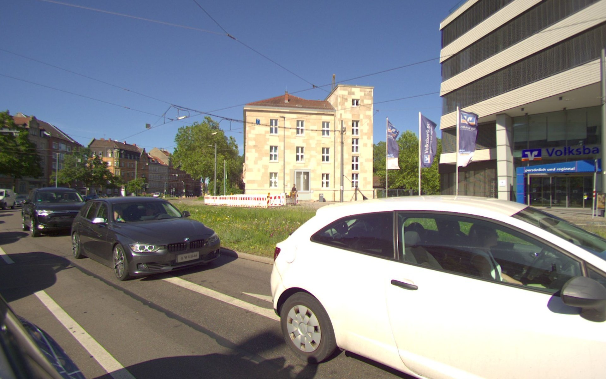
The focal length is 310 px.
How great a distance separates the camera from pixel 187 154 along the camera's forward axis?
6211cm

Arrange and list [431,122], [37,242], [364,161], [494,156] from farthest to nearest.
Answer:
[364,161], [494,156], [431,122], [37,242]

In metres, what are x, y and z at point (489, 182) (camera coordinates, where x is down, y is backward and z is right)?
(-0.61, -32.23, 19.57)

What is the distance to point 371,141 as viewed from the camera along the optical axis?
141ft

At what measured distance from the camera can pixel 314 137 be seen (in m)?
43.2

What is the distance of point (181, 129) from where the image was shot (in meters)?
67.6

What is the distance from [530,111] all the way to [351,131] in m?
20.1

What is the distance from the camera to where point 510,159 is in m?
29.1

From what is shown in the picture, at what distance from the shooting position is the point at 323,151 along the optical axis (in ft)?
149

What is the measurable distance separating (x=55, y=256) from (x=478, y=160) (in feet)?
114

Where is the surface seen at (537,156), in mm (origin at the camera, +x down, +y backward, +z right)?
(-2757, -28036, 21249)

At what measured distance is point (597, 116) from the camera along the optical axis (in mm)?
25656

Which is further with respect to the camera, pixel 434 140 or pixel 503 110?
pixel 503 110

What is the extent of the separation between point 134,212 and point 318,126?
121 ft

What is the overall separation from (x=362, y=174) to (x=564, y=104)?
22119 mm

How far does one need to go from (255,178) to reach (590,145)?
110ft

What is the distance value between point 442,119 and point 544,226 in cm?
3692

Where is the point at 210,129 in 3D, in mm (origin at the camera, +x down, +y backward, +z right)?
(-12547, -69562, -19298)

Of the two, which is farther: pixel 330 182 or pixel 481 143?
pixel 330 182

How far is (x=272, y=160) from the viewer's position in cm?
4251

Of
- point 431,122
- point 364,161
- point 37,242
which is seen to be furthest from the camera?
point 364,161

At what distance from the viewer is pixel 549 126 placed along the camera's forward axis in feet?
91.2

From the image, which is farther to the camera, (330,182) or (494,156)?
(330,182)
